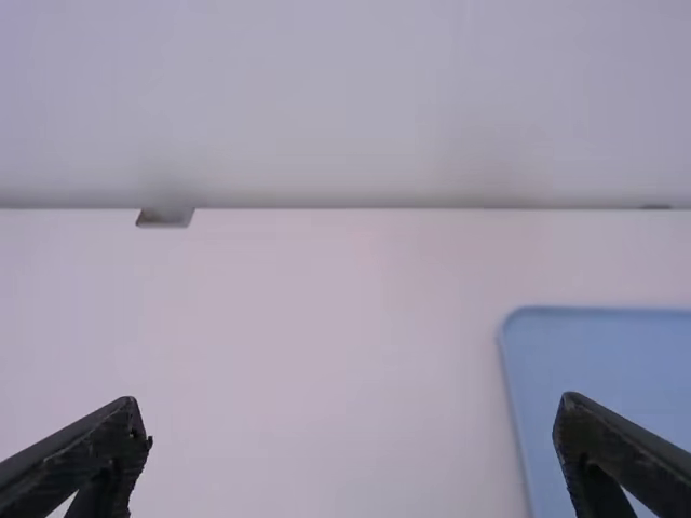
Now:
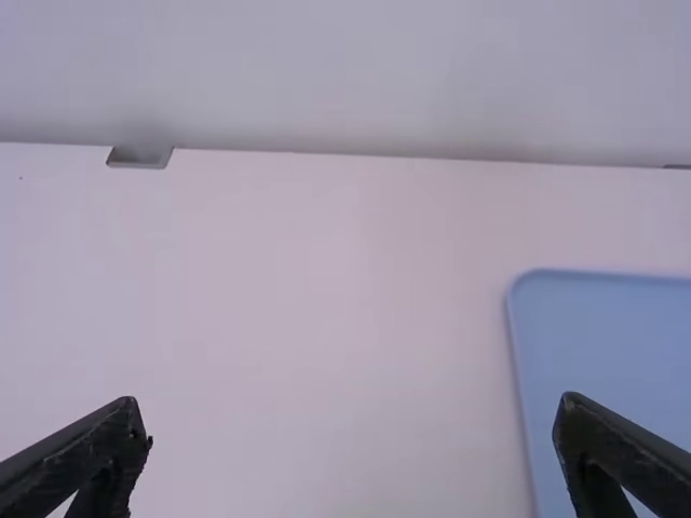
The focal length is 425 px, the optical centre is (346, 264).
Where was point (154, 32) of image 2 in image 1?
[180, 113]
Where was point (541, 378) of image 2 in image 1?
[535, 405]
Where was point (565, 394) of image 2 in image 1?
on the gripper
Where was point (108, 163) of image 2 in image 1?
[137, 224]
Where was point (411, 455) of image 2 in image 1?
[419, 481]
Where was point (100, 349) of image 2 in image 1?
[134, 392]
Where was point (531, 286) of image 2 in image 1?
[522, 321]
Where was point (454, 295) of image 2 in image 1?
[451, 332]
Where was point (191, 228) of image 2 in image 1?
[213, 280]
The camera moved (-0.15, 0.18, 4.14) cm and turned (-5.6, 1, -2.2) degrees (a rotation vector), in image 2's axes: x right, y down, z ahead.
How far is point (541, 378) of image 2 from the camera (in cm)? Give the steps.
In image 1: (535, 405)
Lens distortion: small
Without the rotation = (535, 405) rotated by (5.6, -1, 2.2) degrees = (517, 366)
Parallax in x = 517 - 541 = -24 px
Pixels from centre = 517 - 346 = 171 px
Depth = (focal length * move right - pixels from centre * move ahead) / parallax = (425 * (-0.15) - 171 * 4.14) / (-24) = (-63.75 - 707.94) / (-24) = -771.69 / (-24) = 32.2 cm
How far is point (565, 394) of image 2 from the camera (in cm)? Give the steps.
In image 1: it moves with the camera, so can't triangulate
Depth ≈ 9.3 cm
